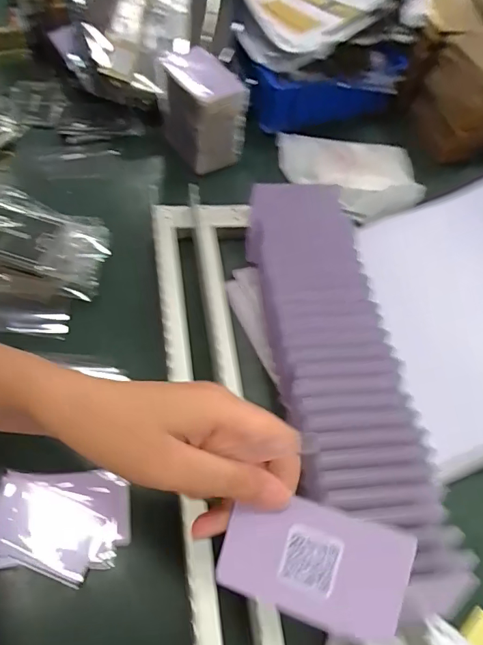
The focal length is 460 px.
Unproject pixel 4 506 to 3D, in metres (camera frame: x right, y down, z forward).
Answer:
(-0.181, 0.141, 0.319)

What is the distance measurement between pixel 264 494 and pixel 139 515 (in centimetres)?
18.3

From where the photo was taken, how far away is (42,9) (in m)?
0.631

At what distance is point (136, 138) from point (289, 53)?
205 mm

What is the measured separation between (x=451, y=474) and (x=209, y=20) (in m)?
0.570

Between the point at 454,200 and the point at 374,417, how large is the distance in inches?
9.92

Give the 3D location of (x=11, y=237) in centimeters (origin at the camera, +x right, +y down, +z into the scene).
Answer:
(-21.4, -7.7, 41.8)

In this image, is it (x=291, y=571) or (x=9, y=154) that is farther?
(x=9, y=154)

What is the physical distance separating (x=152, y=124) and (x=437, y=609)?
0.590m

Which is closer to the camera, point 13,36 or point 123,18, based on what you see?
point 123,18

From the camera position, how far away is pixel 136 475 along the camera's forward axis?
21.8 cm

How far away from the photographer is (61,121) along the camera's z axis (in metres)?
0.591

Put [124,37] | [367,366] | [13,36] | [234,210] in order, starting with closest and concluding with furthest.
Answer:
[367,366] → [234,210] → [124,37] → [13,36]

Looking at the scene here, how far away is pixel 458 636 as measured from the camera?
0.329m

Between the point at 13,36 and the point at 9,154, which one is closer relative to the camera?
the point at 9,154

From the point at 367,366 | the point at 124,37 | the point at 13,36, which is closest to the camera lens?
the point at 367,366

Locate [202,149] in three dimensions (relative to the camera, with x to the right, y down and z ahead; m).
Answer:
(-0.047, -0.191, 0.546)

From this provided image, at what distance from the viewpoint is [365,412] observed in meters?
0.439

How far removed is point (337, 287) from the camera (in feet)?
1.562

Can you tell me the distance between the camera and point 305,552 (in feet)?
0.714

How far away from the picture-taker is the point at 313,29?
630mm

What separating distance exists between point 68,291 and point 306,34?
441 millimetres

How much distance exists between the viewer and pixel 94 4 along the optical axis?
58.1cm
